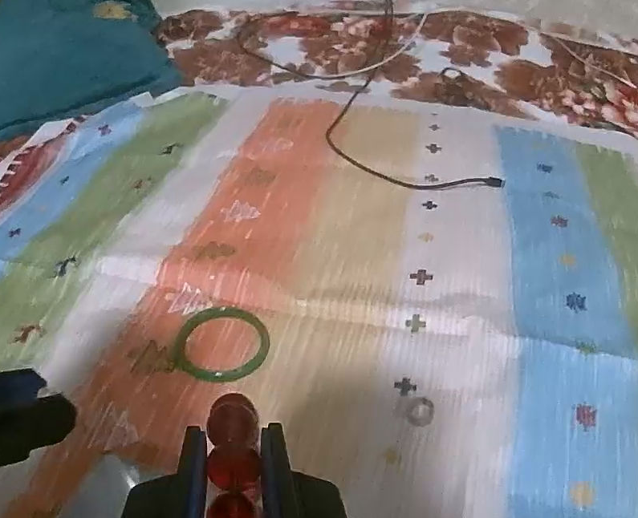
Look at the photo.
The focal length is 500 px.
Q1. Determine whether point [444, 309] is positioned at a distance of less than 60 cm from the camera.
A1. yes

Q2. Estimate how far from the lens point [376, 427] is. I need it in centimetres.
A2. 31.8 cm

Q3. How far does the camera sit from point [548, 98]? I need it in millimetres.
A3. 717 mm

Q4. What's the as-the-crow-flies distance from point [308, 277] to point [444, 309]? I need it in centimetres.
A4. 12.0 cm

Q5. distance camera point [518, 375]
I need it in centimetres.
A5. 33.9 cm

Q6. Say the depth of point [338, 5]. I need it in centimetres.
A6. 93.7 cm

